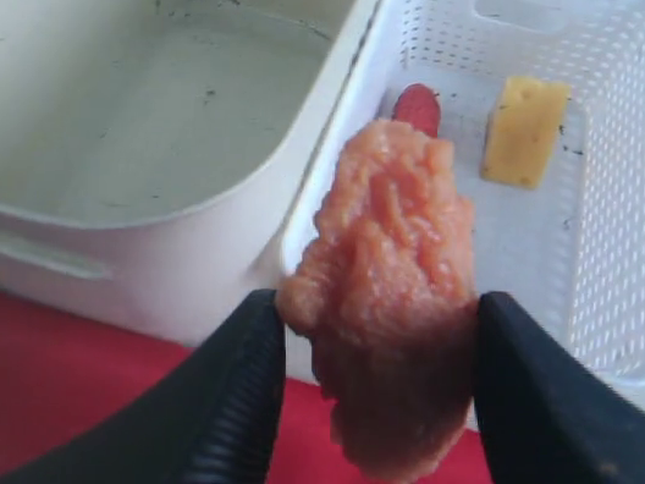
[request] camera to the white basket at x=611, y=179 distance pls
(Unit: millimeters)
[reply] Around 310 millimeters.
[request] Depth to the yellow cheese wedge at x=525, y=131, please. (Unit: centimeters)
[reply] The depth is 32.3 centimeters.
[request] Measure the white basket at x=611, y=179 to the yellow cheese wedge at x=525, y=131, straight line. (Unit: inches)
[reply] Best guess: 1.9 inches.
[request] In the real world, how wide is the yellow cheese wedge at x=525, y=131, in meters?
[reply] My estimate is 0.037 meters.
